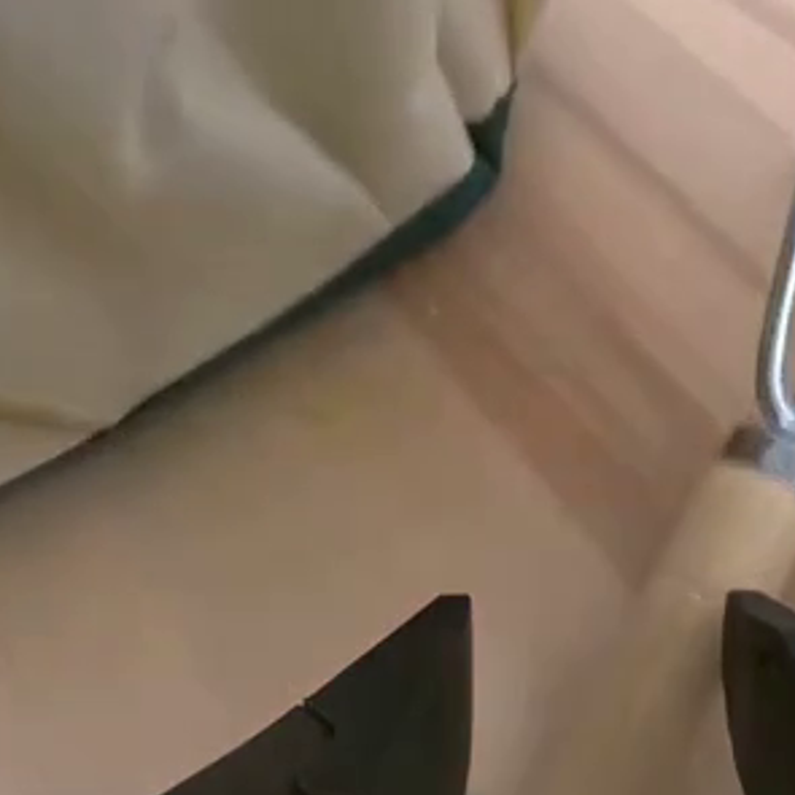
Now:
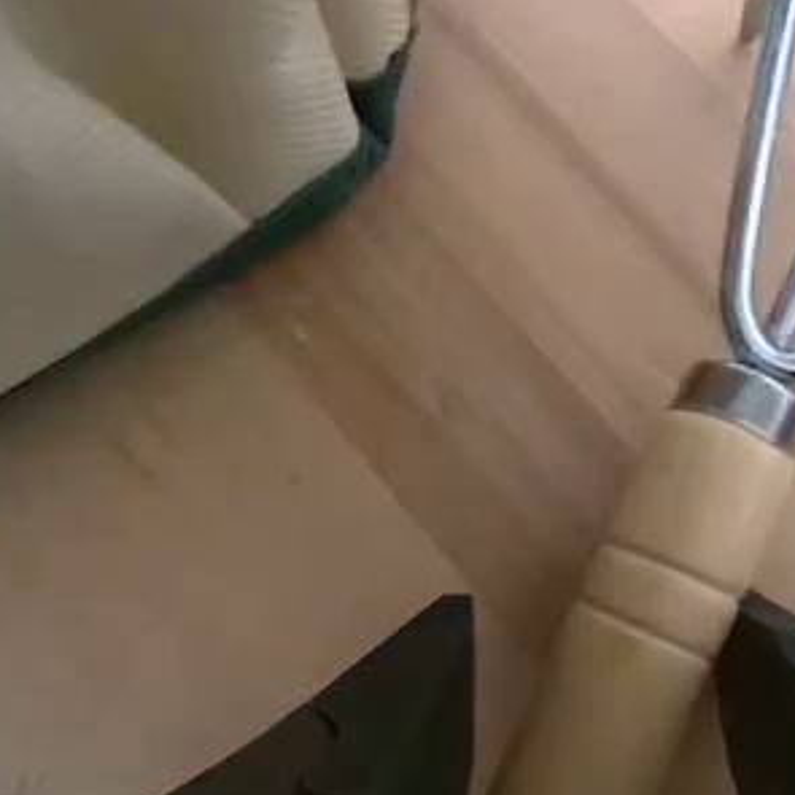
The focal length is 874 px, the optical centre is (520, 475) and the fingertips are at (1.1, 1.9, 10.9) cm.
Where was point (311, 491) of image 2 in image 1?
[450, 458]
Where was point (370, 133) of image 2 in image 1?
[485, 164]
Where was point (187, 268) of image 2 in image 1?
[346, 263]
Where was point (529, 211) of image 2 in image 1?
[624, 230]
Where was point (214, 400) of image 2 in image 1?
[376, 376]
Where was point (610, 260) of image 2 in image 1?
[697, 274]
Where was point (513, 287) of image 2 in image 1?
[613, 290]
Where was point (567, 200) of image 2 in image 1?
[656, 224]
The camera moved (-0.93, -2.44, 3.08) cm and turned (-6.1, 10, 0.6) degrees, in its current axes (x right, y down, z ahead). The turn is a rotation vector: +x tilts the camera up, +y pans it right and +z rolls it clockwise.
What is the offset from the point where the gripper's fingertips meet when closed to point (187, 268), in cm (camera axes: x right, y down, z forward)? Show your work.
Same point in image 1: (346, 263)
Lens distortion: small
Corrected for the turn = (346, 263) rotated by (6.1, -10, -0.6) degrees = (168, 150)
Parallax in y = 150 - 268 = -118 px
Pixels from centre = 150 - 475 = -325 px
Depth = (focal length · move down - pixels from centre · move ahead) / parallax = (874 · (-2.44) - (-325) · 3.08) / (-118) = (-2132.56 - (-1001)) / (-118) = -1131.56 / (-118) = 9.6 cm
Right of the camera = (x - centre x) · depth / focal length = (187 - 520) · 9.6 / 874 = -3.7 cm
Down from the camera = (y - centre y) · depth / focal length = (268 - 475) · 9.6 / 874 = -2.3 cm
Offset = (right, down, depth) - fingertips = (-3.7, -2.3, 9.6) - (1.1, 1.9, 10.9) = (-4.8, -4.2, -1.3) cm
Between the fingers? no
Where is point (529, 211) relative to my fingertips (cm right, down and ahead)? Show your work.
Same point in image 1: (624, 230)
Lens distortion: small
Corrected for the turn = (624, 230) rotated by (6.1, -10, -0.6) degrees = (469, 127)
Parallax in y = 127 - 211 = -84 px
Pixels from centre = 127 - 475 = -348 px
Depth = (focal length · move down - pixels from centre · move ahead) / parallax = (874 · (-2.44) - (-348) · 3.08) / (-84) = (-2132.56 - (-1071.84)) / (-84) = -1060.72 / (-84) = 12.6 cm
Right of the camera = (x - centre x) · depth / focal length = (529 - 520) · 12.6 / 874 = 0.1 cm
Down from the camera = (y - centre y) · depth / focal length = (211 - 475) · 12.6 / 874 = -3.8 cm
Offset = (right, down, depth) - fingertips = (0.1, -3.8, 12.6) - (1.1, 1.9, 10.9) = (-1.0, -5.7, 1.7) cm
Between the fingers? no
